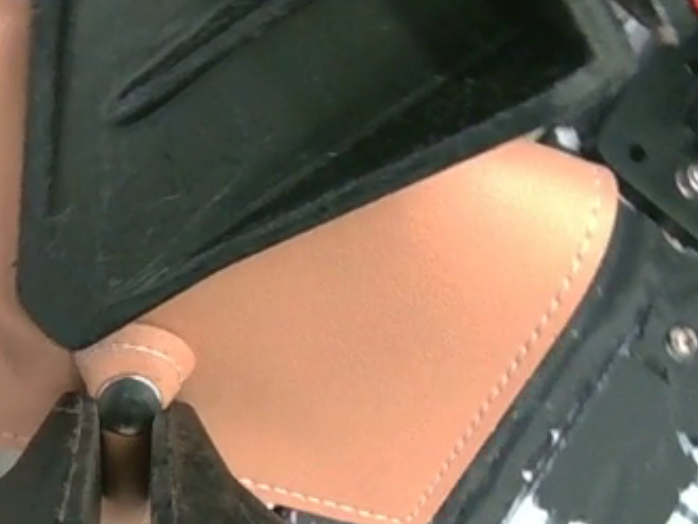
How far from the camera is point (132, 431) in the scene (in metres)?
0.125

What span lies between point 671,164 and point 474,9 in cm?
25.8

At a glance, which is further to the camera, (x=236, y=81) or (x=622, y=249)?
(x=622, y=249)

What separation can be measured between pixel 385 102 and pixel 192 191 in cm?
2.5

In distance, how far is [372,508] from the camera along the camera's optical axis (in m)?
0.150

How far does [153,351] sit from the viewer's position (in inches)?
5.01

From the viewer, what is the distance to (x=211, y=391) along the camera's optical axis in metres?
0.135

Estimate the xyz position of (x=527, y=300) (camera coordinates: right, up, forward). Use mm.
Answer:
(23, -5, 132)

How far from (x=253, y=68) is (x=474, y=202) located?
1.39 inches

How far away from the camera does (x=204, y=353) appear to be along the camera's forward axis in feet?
0.431

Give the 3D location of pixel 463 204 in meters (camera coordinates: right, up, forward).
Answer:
(0.014, 0.007, 0.123)

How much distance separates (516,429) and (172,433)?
209mm

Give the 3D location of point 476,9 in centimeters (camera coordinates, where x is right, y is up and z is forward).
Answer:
(1.2, 2.6, 10.3)

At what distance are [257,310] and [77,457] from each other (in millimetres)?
33

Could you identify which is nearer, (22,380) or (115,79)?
(115,79)

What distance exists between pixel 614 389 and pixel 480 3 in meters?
0.246

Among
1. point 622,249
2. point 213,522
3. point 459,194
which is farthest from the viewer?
point 622,249

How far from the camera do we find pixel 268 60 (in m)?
0.104

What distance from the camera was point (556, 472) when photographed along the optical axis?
314mm

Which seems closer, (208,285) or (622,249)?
(208,285)

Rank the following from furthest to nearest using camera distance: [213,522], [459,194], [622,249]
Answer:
[622,249] → [459,194] → [213,522]

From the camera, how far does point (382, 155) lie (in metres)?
0.105

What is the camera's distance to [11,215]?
0.395 feet
